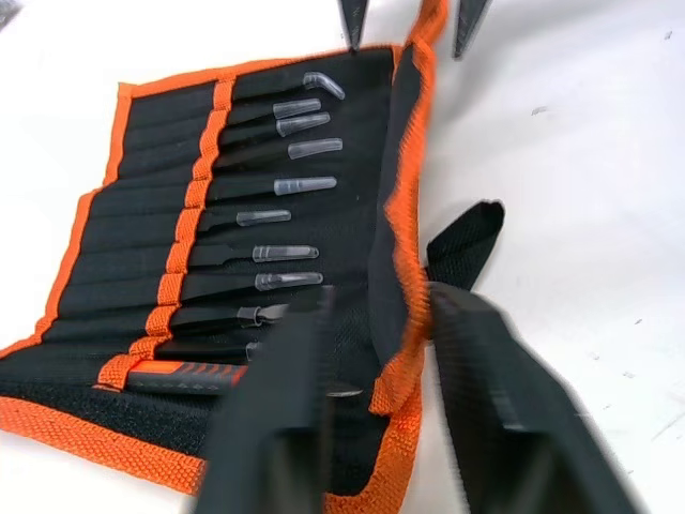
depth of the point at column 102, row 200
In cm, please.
20.2 centimetres.
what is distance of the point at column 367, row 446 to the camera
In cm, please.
11.4 centimetres.
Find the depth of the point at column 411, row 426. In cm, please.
11.6 centimetres.
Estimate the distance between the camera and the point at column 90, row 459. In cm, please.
13.4 centimetres.
